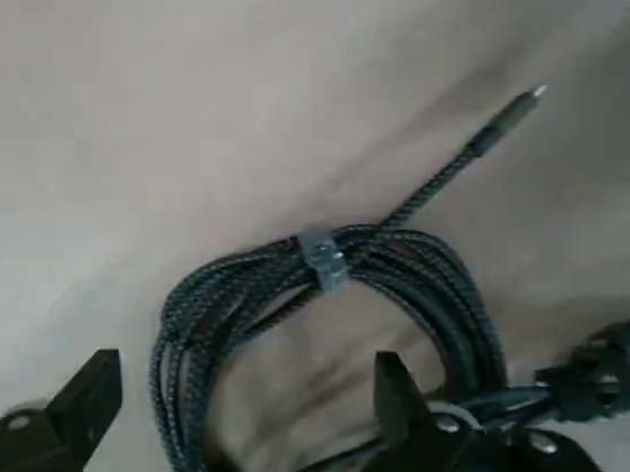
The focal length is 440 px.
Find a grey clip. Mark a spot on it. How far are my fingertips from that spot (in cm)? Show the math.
Where the fingertips would meet: at (250, 358), depth ≈ 15.6 cm
Grey clip: at (322, 255), depth ≈ 16.6 cm
Forward = object depth - fingertip depth = 16.6 - 15.6 = 1.0 cm
Right of the fingertips ≈ 2.7 cm
Down from the fingertips ≈ -3.6 cm
Total distance = √(forward² + right² + down²) = √(1.0² + 2.7² + (-3.6)²) = 4.6 cm
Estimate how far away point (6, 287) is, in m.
0.19
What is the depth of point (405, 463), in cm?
7.7
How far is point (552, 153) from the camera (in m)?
0.17
